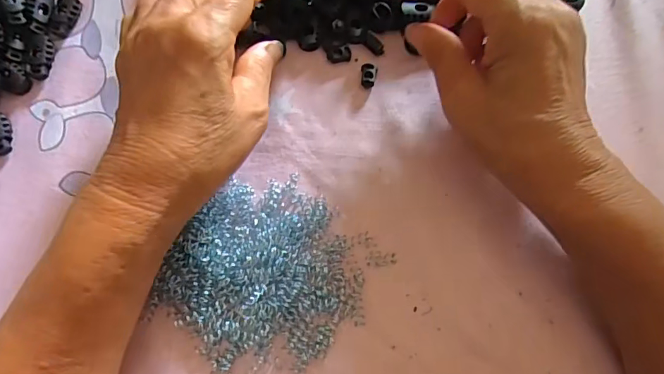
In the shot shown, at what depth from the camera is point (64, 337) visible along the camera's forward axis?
8.08 inches

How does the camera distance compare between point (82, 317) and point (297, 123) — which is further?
point (297, 123)

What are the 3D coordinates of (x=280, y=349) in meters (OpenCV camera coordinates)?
(-0.029, 0.092, 0.261)

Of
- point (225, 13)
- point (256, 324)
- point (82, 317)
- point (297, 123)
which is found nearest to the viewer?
point (82, 317)

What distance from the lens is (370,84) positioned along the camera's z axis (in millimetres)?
300

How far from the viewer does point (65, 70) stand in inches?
12.05

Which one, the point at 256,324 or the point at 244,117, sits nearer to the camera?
the point at 244,117

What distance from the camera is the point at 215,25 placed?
22.4 centimetres

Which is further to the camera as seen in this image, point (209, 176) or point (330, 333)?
point (330, 333)

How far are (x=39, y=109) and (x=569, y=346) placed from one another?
0.35 metres

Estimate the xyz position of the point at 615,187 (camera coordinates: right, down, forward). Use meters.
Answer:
(0.135, 0.000, 0.222)

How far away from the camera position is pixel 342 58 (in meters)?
0.30

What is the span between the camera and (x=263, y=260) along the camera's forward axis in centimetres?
26.5

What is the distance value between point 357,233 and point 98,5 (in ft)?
0.77

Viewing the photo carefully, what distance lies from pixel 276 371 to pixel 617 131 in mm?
255

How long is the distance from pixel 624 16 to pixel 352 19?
18.2 centimetres

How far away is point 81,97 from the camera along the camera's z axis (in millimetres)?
303

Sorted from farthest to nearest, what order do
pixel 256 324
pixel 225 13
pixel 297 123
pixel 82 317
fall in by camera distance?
pixel 297 123 > pixel 256 324 > pixel 225 13 > pixel 82 317

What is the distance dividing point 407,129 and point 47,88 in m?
0.23

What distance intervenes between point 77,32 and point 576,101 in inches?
12.11

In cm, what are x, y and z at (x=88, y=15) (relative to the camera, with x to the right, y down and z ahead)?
(-16.4, -11.6, 31.3)

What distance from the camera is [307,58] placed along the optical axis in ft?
1.01

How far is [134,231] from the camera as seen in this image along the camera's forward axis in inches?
8.27
